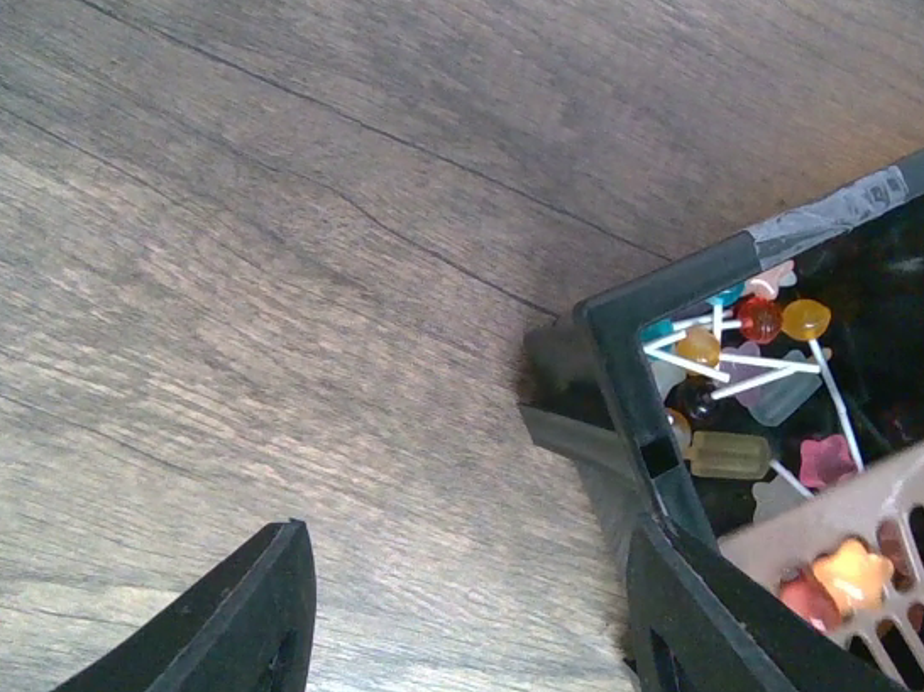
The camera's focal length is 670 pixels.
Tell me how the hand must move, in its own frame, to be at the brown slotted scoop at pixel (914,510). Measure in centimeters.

12.5 cm to the right, 5.6 cm down, 7.3 cm forward

